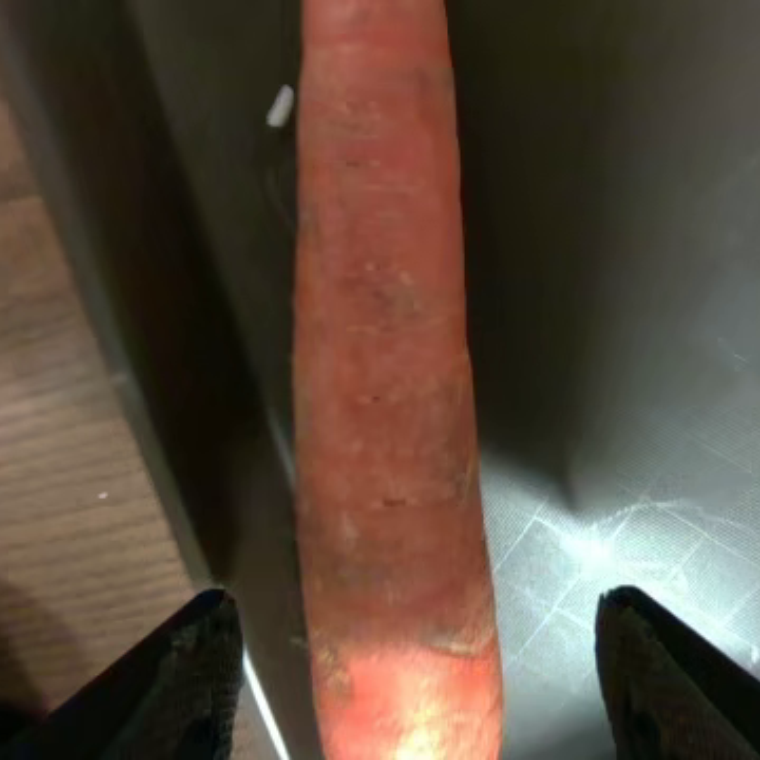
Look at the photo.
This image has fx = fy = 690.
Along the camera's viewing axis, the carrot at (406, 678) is nine centimetres out.
